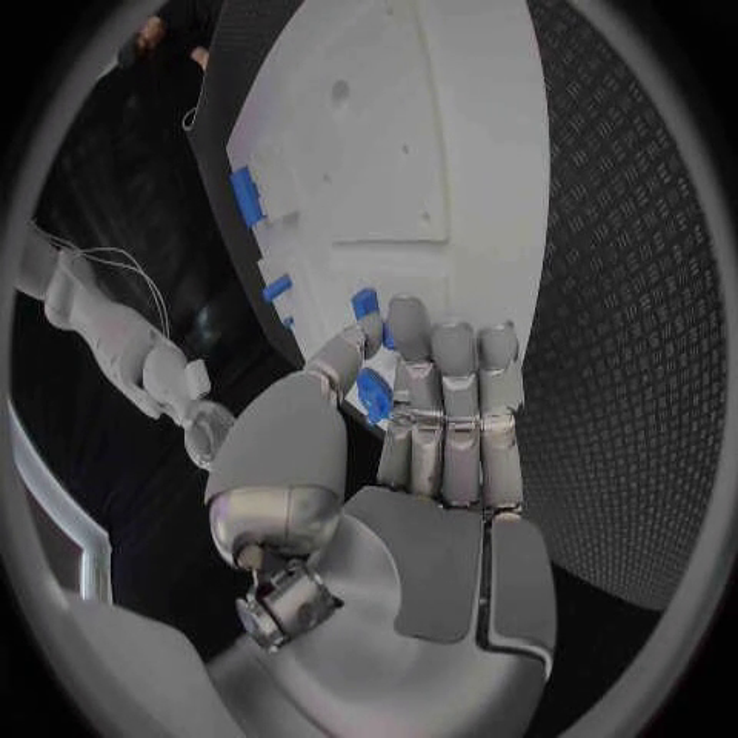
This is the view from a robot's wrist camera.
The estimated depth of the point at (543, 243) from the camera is 7.1 cm.
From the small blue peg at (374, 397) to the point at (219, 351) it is 64.6 cm.
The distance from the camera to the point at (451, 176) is 8.4 cm.
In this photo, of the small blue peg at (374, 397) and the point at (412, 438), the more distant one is the small blue peg at (374, 397).
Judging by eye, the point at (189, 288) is 47.5 cm from the camera.
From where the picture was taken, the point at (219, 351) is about 60.2 cm away.
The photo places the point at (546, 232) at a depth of 6.9 cm.
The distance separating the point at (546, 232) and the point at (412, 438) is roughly 10.5 cm.
